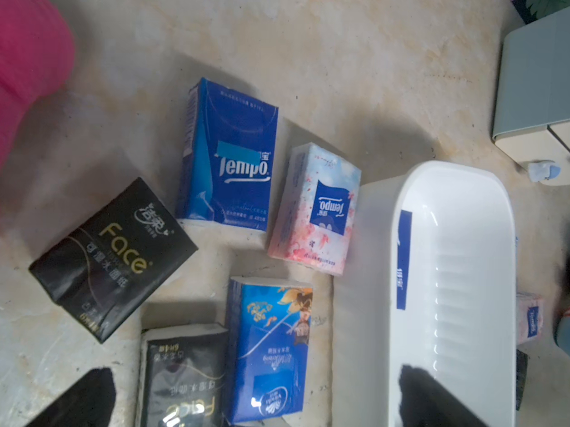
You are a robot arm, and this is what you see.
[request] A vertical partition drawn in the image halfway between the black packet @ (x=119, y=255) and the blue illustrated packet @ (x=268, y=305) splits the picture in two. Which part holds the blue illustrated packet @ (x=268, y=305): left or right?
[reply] right
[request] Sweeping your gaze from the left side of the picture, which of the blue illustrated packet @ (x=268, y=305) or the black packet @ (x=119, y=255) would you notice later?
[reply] the blue illustrated packet
